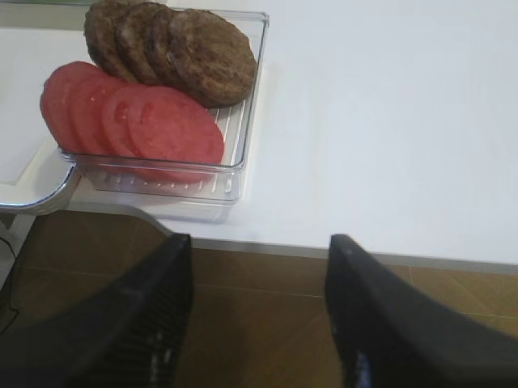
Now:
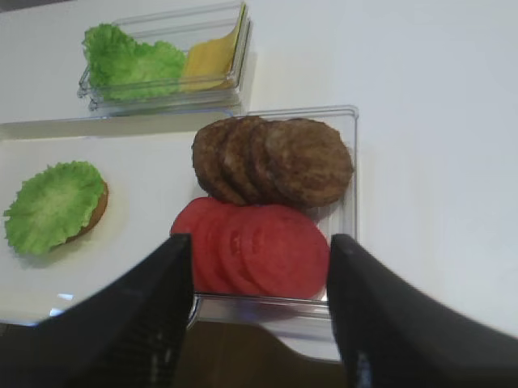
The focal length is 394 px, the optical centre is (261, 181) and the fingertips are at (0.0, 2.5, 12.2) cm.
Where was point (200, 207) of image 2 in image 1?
[84, 70]
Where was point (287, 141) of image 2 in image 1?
[193, 26]
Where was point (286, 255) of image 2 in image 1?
[178, 137]
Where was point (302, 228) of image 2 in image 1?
[198, 117]
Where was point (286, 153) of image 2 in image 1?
[190, 37]
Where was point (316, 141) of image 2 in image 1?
[224, 39]
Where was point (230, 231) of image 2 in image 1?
[116, 100]
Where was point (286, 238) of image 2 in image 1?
[180, 121]
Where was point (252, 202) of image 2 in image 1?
[146, 83]
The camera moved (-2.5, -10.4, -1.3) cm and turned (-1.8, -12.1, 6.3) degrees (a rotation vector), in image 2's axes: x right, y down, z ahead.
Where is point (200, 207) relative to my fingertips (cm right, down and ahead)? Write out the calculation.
In image 1: (84, 70)
Lens distortion: small
Without the rotation = (84, 70) rotated by (1.8, 12.1, -6.3) degrees = (165, 79)
Disparity in y = 79 - 207 = -128 px
Pixels from centre = 79 - 181 = -102 px
Depth = (focal length × move down - pixels from centre × move ahead) / disparity = (394 × (-10.4) - (-102) × (-1.3)) / (-128) = (-4097.6 - 132.6) / (-128) = -4230.2 / (-128) = 33.0 cm
Right of the camera = (x - centre x) × depth / focal length = (200 - 261) × 33.0 / 394 = -5.1 cm
Down from the camera = (y - centre y) × depth / focal length = (207 - 181) × 33.0 / 394 = 2.2 cm
From the fingertips = (right, down, depth) - fingertips = (-5.1, 2.2, 33.0) - (0.0, 2.5, 12.2) = (-5.1, -0.3, 20.8) cm
Between the fingers? no
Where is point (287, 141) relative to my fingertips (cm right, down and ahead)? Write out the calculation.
In image 1: (193, 26)
Lens distortion: small
Without the rotation = (193, 26) rotated by (1.8, 12.1, -6.3) degrees = (259, 18)
Disparity in y = 18 - 141 = -123 px
Pixels from centre = 18 - 181 = -163 px
Depth = (focal length × move down - pixels from centre × move ahead) / disparity = (394 × (-10.4) - (-163) × (-1.3)) / (-123) = (-4097.6 - 211.9) / (-123) = -4309.5 / (-123) = 35.0 cm
Right of the camera = (x - centre x) × depth / focal length = (287 - 261) × 35.0 / 394 = 2.3 cm
Down from the camera = (y - centre y) × depth / focal length = (141 - 181) × 35.0 / 394 = -3.6 cm
From the fingertips = (right, down, depth) - fingertips = (2.3, -3.6, 35.0) - (0.0, 2.5, 12.2) = (2.3, -6.1, 22.8) cm
Between the fingers? no
